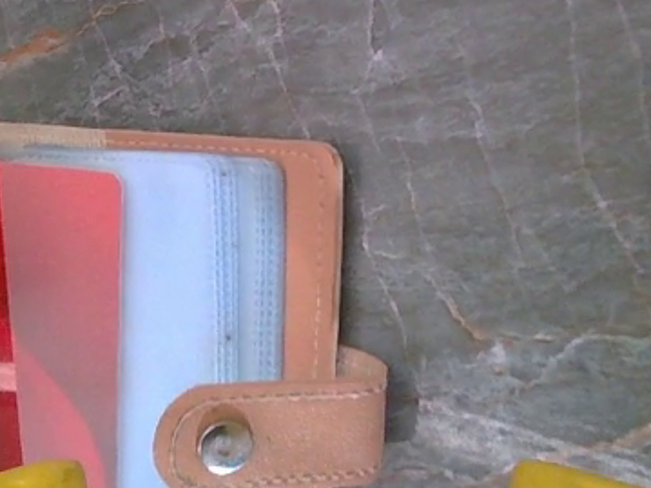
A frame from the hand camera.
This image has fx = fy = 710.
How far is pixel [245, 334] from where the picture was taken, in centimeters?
14.5cm.
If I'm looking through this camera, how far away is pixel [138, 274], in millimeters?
151mm.
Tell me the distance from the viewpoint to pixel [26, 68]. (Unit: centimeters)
17.4cm.
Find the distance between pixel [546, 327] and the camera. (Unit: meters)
0.128m.
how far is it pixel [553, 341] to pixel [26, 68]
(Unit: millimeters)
139mm.
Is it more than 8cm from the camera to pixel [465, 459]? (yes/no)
Yes.
